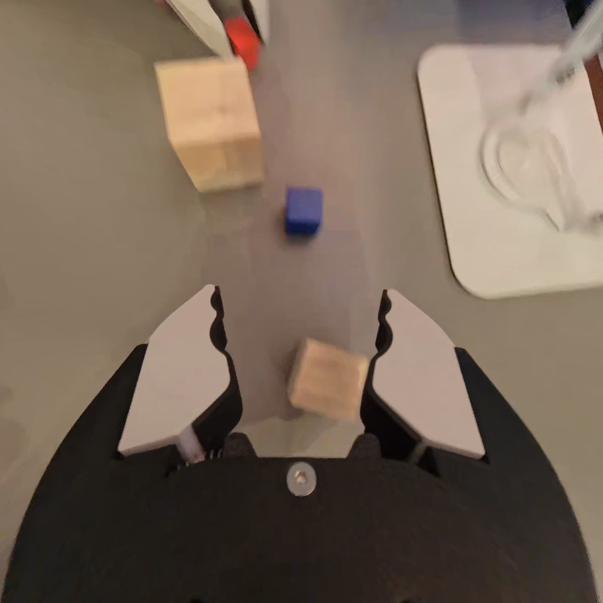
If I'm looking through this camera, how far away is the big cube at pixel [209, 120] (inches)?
roughly 5.8 in
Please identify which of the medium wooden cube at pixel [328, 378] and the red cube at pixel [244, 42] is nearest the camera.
the medium wooden cube
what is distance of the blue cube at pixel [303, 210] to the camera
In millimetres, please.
roughly 174 mm
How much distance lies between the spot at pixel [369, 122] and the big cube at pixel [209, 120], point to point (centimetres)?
roughly 13.8 cm
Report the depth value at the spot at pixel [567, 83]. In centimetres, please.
roughly 23.3 cm
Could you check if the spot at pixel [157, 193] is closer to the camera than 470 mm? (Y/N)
Y
